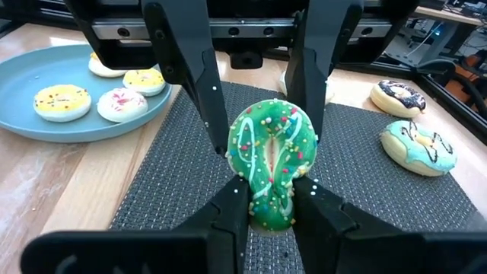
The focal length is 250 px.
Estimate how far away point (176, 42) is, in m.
0.114
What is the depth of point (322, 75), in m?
0.119
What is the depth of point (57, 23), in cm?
39.1
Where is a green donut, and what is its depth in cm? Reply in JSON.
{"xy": [272, 143], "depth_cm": 9.5}
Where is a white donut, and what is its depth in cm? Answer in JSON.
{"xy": [122, 105], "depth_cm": 25.1}
